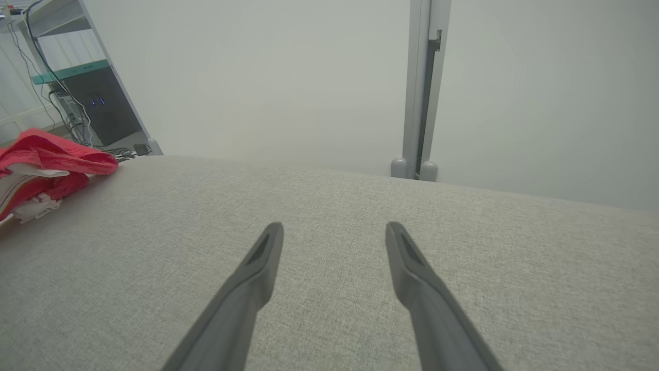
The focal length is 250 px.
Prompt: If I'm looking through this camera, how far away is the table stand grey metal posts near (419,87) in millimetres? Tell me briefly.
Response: I'd say 535 millimetres.

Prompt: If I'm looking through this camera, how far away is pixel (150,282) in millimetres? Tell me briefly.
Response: I'd say 212 millimetres.

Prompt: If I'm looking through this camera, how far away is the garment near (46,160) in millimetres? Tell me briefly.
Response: I'd say 325 millimetres.

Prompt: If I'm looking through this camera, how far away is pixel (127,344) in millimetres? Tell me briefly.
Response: I'd say 170 millimetres.

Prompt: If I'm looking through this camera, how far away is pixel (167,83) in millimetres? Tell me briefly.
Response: I'd say 814 millimetres.

